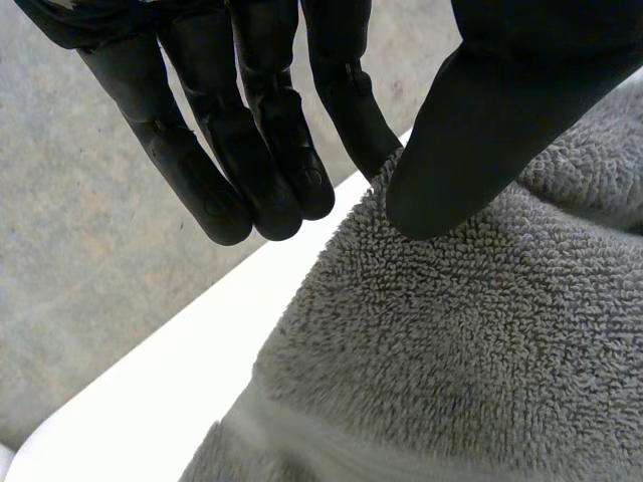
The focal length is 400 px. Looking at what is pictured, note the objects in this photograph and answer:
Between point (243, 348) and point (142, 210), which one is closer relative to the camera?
point (243, 348)

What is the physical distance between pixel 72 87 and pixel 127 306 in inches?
11.48

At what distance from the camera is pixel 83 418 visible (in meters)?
0.479

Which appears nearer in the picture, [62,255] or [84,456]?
[84,456]

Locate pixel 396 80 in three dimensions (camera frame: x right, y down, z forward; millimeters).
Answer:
(126, -279, 669)

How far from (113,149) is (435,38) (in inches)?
21.83

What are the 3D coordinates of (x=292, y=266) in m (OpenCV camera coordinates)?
(-0.039, 0.029, 0.521)

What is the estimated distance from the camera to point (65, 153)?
1.595 ft

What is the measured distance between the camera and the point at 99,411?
1.546ft

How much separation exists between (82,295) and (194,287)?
146mm

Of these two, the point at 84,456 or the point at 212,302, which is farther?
the point at 212,302

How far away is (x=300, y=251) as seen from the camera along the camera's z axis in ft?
1.796

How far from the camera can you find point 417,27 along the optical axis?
0.664m

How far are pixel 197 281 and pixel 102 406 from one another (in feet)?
0.655

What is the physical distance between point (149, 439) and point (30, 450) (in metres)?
0.239

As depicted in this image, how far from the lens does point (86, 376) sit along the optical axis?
0.550m

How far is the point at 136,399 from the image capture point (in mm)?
448

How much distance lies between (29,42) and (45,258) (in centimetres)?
25.6

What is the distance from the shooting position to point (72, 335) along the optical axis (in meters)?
0.532

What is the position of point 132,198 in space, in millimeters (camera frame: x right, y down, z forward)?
(-257, -62, 530)

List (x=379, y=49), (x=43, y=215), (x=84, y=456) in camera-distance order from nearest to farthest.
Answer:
1. (x=84, y=456)
2. (x=43, y=215)
3. (x=379, y=49)

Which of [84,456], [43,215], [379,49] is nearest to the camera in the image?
[84,456]

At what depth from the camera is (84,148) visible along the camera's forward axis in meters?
0.494
